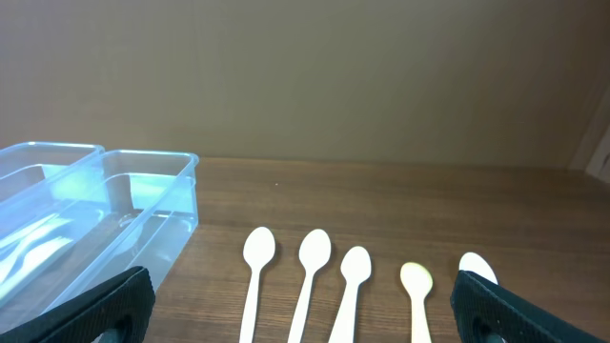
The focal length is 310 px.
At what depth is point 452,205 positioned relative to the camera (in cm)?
49.3

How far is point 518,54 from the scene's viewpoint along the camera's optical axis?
535mm

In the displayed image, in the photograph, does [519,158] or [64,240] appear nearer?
[64,240]

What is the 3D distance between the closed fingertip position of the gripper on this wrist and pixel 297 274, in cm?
26.9

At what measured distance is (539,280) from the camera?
0.349 m

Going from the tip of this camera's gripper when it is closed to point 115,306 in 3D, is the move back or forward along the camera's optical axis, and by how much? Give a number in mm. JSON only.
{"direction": "back", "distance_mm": 19}

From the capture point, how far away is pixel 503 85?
0.559 metres

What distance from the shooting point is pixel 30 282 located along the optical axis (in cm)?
32.9

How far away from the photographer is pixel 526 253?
0.389m

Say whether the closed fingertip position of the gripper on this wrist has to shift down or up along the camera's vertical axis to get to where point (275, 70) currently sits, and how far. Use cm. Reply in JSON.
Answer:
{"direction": "up", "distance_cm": 21.7}

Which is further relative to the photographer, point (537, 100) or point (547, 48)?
point (537, 100)

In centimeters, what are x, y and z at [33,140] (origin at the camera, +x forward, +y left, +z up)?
(64.5, 56.6, 6.3)

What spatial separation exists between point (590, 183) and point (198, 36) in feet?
2.509

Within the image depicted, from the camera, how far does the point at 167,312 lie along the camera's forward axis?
0.299 meters

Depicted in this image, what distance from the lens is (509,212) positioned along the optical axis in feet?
1.563

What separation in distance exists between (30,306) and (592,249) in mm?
656

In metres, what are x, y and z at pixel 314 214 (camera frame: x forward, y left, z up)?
(0.459, -0.017, -0.066)

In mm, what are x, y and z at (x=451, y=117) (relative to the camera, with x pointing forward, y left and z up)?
(591, -286, 101)

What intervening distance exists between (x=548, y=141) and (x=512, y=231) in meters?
0.293

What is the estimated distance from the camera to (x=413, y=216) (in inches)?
18.08

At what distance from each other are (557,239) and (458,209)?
4.94 inches

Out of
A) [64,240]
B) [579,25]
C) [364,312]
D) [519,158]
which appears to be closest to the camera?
[364,312]

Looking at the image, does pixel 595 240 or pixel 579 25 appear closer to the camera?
pixel 595 240

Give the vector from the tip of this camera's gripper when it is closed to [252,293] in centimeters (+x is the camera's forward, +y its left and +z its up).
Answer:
(22.6, 5.2, -9.4)

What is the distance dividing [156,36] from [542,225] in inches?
27.24

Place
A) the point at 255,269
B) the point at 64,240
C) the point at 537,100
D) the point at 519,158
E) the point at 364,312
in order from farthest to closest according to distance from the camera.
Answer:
the point at 519,158 → the point at 537,100 → the point at 64,240 → the point at 255,269 → the point at 364,312

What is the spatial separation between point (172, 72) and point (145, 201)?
0.859 ft
